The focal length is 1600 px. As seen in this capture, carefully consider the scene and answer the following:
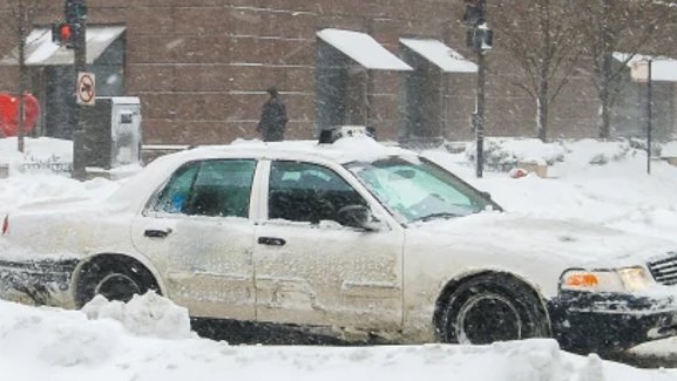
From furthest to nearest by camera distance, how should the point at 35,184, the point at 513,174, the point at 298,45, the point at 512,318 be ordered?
the point at 298,45
the point at 513,174
the point at 35,184
the point at 512,318

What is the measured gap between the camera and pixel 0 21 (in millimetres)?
37393

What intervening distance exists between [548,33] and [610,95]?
295 centimetres

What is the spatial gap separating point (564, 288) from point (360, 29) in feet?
99.0

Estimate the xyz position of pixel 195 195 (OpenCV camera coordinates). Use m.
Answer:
(-0.96, 0.03, 10.71)

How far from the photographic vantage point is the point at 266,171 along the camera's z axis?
10.6 meters

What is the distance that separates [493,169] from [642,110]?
79.6 ft

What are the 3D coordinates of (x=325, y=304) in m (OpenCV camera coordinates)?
(-0.08, 0.71, 10.06)

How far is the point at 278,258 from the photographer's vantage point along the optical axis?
402 inches

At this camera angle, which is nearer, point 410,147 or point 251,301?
point 251,301

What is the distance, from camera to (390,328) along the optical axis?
992 cm

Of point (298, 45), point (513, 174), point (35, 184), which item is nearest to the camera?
point (35, 184)

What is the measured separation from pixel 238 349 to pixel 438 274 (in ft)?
6.68

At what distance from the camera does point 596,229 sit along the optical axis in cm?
1038

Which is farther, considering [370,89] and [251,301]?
[370,89]

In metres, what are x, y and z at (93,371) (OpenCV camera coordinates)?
(-1.22, 0.90, 7.92)

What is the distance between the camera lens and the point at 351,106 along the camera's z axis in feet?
131

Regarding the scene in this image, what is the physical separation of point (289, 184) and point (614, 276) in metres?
2.21

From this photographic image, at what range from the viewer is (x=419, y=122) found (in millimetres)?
42587

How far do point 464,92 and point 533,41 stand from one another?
23.4 feet

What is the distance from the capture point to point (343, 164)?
10469 millimetres

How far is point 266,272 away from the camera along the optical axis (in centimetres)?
1023
